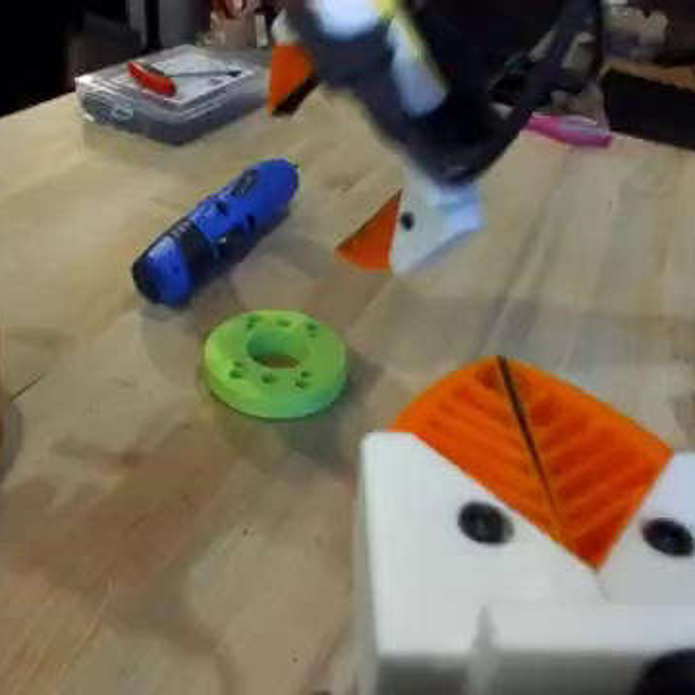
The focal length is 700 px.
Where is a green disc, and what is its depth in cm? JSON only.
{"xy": [277, 354], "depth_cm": 45.6}
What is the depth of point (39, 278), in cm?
50.6
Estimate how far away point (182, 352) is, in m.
0.456
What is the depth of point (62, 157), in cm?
66.9
